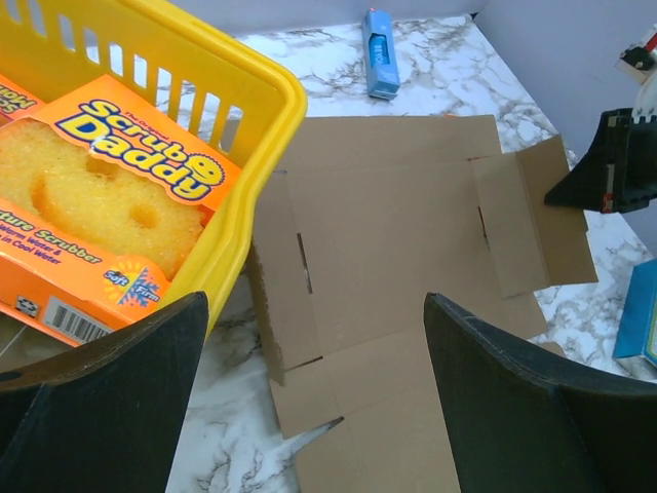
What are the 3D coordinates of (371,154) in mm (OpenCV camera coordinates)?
(44, -107, 442)

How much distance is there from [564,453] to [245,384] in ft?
1.140

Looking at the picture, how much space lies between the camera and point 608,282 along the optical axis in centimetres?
59.3

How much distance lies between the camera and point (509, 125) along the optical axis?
674mm

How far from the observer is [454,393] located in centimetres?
11.4

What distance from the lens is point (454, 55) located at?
70.7cm

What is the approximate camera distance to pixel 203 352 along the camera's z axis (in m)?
0.375

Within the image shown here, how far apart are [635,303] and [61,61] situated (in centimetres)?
71.5

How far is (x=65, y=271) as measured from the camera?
0.162m

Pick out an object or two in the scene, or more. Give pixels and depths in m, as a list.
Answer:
- Scrub Daddy box [104,205]: 0.191 m

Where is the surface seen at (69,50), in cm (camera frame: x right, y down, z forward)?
(-16.3, -12.4, 24.7)

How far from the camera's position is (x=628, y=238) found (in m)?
0.652

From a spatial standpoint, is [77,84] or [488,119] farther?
[488,119]

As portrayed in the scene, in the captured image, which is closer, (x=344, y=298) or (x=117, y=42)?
(x=117, y=42)

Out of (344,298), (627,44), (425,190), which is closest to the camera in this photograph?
(344,298)

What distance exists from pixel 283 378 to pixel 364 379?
8.7cm

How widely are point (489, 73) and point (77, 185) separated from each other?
2.395 feet

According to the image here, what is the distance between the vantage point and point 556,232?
48.2 centimetres
